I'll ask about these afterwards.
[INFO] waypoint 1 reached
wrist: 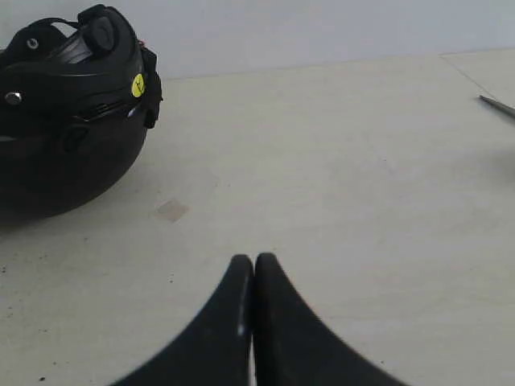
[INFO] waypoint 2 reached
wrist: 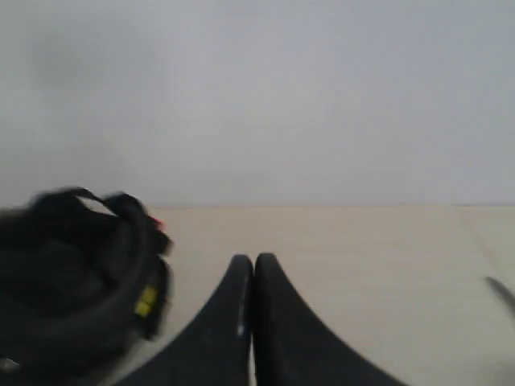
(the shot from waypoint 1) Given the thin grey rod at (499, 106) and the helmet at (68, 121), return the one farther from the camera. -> thin grey rod
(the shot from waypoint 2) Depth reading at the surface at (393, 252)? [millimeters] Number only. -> 573
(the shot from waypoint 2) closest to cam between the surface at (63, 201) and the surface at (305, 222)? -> surface at (63, 201)
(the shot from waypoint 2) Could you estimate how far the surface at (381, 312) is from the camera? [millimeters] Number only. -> 481
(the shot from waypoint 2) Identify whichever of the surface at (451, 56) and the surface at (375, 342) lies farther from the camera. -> surface at (451, 56)
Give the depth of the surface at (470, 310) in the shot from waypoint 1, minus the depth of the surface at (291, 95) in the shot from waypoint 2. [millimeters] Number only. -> -256
